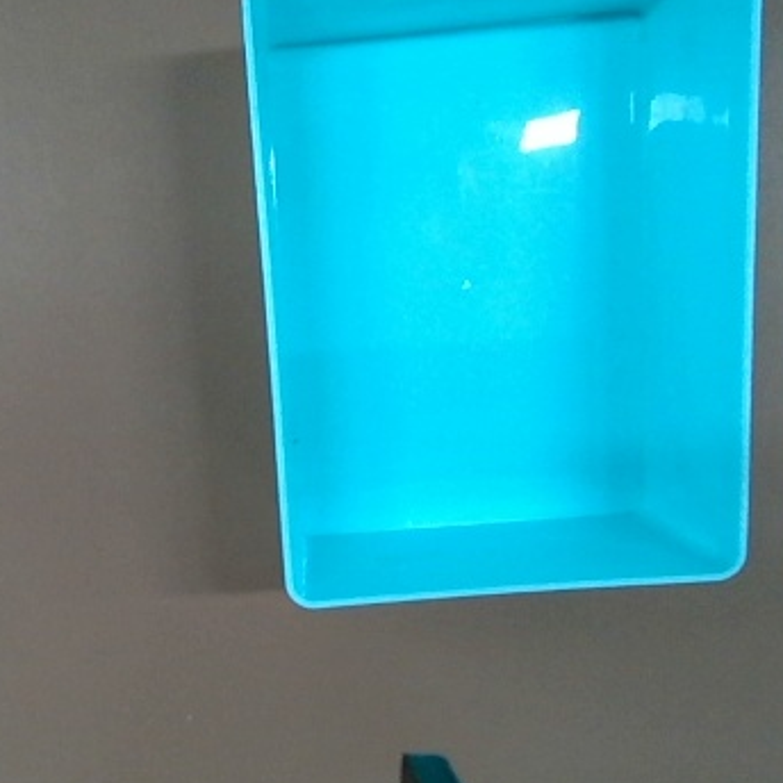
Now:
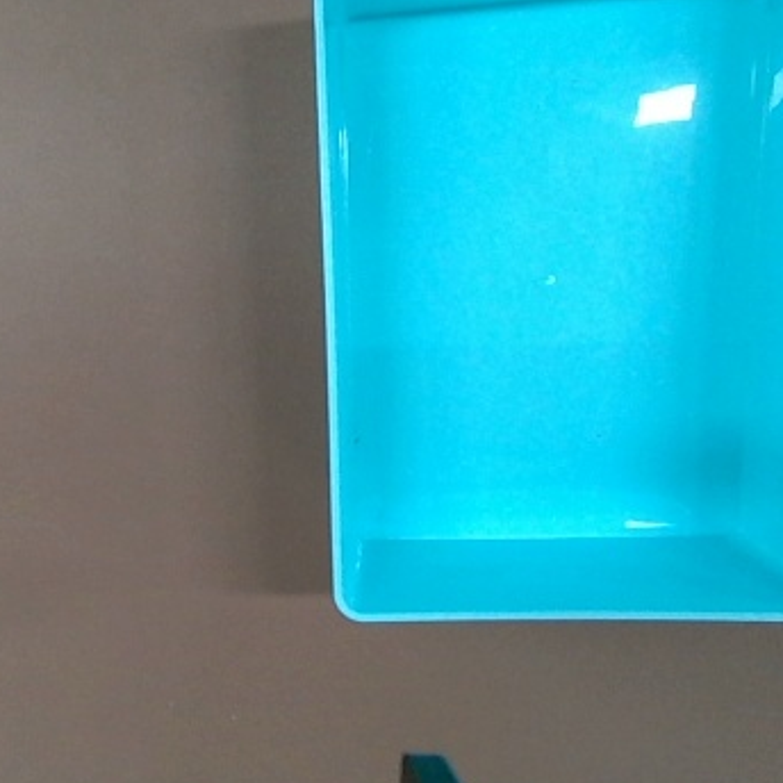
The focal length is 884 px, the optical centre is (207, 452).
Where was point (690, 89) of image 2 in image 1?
[575, 115]
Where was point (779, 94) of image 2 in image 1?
[655, 118]
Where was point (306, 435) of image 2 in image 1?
[248, 440]
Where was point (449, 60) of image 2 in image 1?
[365, 86]
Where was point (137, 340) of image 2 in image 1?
[82, 355]
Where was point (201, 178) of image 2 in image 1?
[138, 199]
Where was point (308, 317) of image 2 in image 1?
[245, 327]
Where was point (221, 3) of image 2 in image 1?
[152, 34]
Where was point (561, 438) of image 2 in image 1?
[483, 431]
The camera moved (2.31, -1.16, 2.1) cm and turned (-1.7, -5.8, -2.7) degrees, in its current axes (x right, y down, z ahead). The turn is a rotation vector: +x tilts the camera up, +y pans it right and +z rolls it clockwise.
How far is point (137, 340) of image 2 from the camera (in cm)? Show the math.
In image 1: (82, 355)
Lens distortion: small
With the camera's turn undone = (82, 355) rotated by (1.7, 5.8, 2.7) degrees = (177, 326)
Disparity in x = 177 - 137 = 40 px
Pixels from centre = 177 - 207 = -30 px
Depth = (focal length * move right - pixels from centre * move ahead) / disparity = (884 * 2.31 - (-30) * 2.1) / 40 = (2042.04 - (-63)) / 40 = 2105.04 / 40 = 52.6 cm
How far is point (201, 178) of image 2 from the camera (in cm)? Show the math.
In image 1: (138, 199)
Lens distortion: small
With the camera's turn undone = (138, 199) rotated by (1.7, 5.8, 2.7) degrees = (240, 170)
Disparity in x = 240 - 201 = 39 px
Pixels from centre = 240 - 207 = 33 px
Depth = (focal length * move right - pixels from centre * move ahead) / disparity = (884 * 2.31 - 33 * 2.1) / 39 = (2042.04 - 69.3) / 39 = 1972.74 / 39 = 50.6 cm
